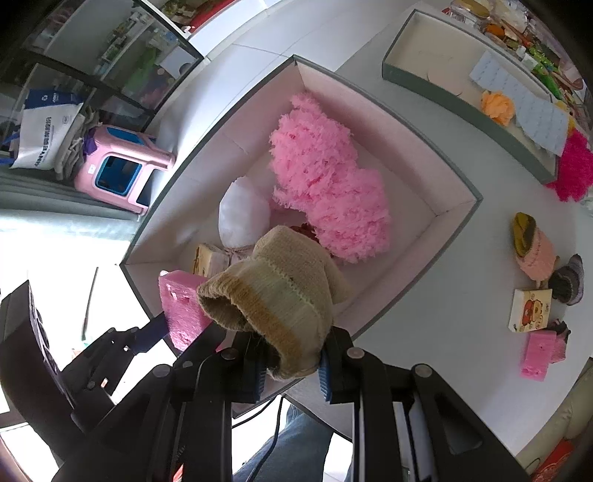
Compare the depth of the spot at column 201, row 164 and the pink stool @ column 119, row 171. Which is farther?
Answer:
pink stool @ column 119, row 171
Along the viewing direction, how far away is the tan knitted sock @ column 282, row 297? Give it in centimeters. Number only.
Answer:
8.3
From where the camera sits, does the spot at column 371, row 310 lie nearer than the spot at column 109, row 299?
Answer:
yep
